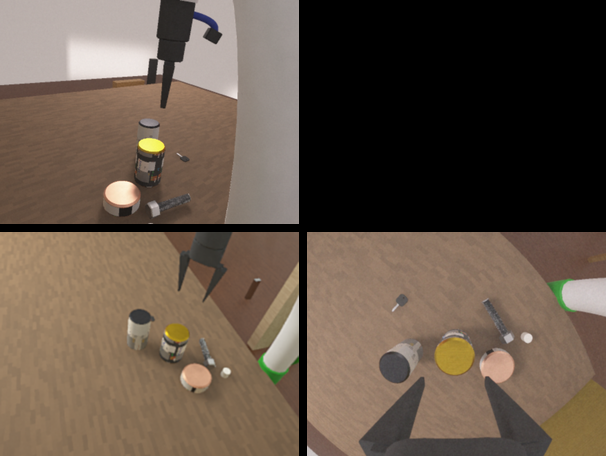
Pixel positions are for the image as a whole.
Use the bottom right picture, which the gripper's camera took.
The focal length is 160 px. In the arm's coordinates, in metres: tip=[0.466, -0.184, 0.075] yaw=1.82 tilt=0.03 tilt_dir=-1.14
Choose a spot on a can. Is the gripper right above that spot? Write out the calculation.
Can: pixel (455, 353)
Spot straight below the gripper: (456, 350)
Error right in the image ≈ -0.002 m
Error up in the image ≈ -0.006 m
Image right, in the arm's axes = (cos(yaw), sin(yaw)) = (cos(1.82), sin(1.82)) = (-0.247, 0.969)
Image up, in the arm's axes = (-sin(yaw), cos(yaw)) = (-0.969, -0.247)
Move = error right · image right + error up · image up = -0.002 · (-0.247, 0.969) + (-0.006) · (-0.969, -0.247) = (0.006, 0.000) m
Target = tip + move = (0.466, -0.184) + (0.006, 0.000) = (0.472, -0.184) m
Length of the move = √(0.006² + 0.000²) = 0.006 m
Lined up (within 0.02 m)? 0.006 < 0.02, so yes
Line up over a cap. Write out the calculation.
Cap: pixel (526, 337)
Spot straight below the gripper: (456, 350)
Error right in the image ≈ 0.167 m
Error up in the image ≈ 0.009 m
Image right, in the arm's axes = (cos(yaw), sin(yaw)) = (cos(1.82), sin(1.82)) = (-0.247, 0.969)
Image up, in the arm's axes = (-sin(yaw), cos(yaw)) = (-0.969, -0.247)
Move = error right · image right + error up · image up = 0.167 · (-0.247, 0.969) + 0.009 · (-0.969, -0.247) = (-0.050, 0.160) m
Target = tip + move = (0.466, -0.184) + (-0.050, 0.160) = (0.416, -0.024) m
Length of the move = √((-0.050)² + 0.160²) = 0.168 m
Lined up before the move (within 0.02 m)? 0.168 ≥ 0.02, so no
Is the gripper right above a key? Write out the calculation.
Key: pixel (400, 301)
Spot straight below the gripper: (456, 350)
Error right in the image ≈ -0.136 m
Error up in the image ≈ 0.095 m
Image right, in the arm's axes = (cos(yaw), sin(yaw)) = (cos(1.82), sin(1.82)) = (-0.247, 0.969)
Image up, in the arm's axes = (-sin(yaw), cos(yaw)) = (-0.969, -0.247)
Move = error right · image right + error up · image up = -0.136 · (-0.247, 0.969) + 0.095 · (-0.969, -0.247) = (-0.058, -0.155) m
Target = tip + move = (0.466, -0.184) + (-0.058, -0.155) = (0.408, -0.339) m
Length of the move = √((-0.058)² + (-0.155)²) = 0.165 m
Lined up (within 0.02 m)? 0.165 ≥ 0.02, so no
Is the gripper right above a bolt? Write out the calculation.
Bolt: pixel (505, 334)
Spot straight below the gripper: (456, 350)
Error right in the image ≈ 0.110 m
Error up in the image ≈ 0.015 m
Image right, in the arm's axes = (cos(yaw), sin(yaw)) = (cos(1.82), sin(1.82)) = (-0.247, 0.969)
Image up, in the arm's axes = (-sin(yaw), cos(yaw)) = (-0.969, -0.247)
Move = error right · image right + error up · image up = 0.110 · (-0.247, 0.969) + 0.015 · (-0.969, -0.247) = (-0.042, 0.103) m
Target = tip + move = (0.466, -0.184) + (-0.042, 0.103) = (0.424, -0.081) m
Length of the move = √((-0.042)² + 0.103²) = 0.111 m
Lined up (within 0.02 m)? 0.111 ≥ 0.02, so no
